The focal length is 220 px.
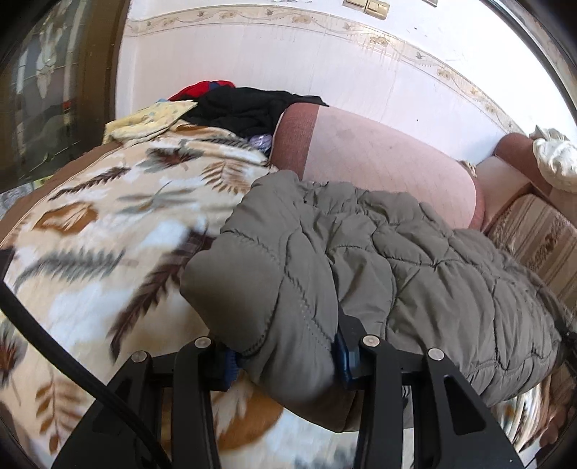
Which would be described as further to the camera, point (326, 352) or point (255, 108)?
point (255, 108)

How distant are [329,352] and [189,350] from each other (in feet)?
0.182

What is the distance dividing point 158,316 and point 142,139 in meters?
0.571

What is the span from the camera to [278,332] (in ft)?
0.256

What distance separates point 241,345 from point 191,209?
286mm

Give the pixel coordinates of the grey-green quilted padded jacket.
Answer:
(379,260)

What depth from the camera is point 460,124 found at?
2.113ft

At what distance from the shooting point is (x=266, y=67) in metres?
0.654

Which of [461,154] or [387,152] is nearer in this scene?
[387,152]

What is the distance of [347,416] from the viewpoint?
0.255ft

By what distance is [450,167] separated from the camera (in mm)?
593

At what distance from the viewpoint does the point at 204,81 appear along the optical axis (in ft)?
2.134

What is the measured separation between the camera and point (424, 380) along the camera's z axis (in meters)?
0.058

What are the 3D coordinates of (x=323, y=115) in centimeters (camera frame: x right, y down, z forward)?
(10.5, -36.8, 56.9)

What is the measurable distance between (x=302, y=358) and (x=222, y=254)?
52mm

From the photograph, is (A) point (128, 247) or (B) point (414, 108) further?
(B) point (414, 108)

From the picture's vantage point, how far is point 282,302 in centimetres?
8.4

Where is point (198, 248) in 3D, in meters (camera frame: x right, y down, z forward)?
(-0.119, 0.009, 0.284)
